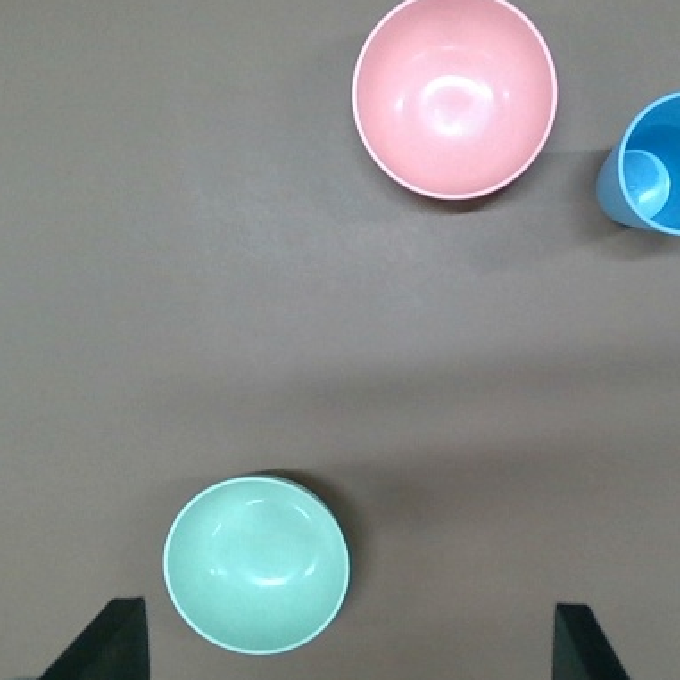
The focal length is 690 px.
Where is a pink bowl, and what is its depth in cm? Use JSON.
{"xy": [456, 74], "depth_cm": 48.5}
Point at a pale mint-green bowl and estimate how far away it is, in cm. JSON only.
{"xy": [257, 559], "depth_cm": 54.3}
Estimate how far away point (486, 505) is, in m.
0.541
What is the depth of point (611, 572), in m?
0.546
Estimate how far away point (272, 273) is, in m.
0.521
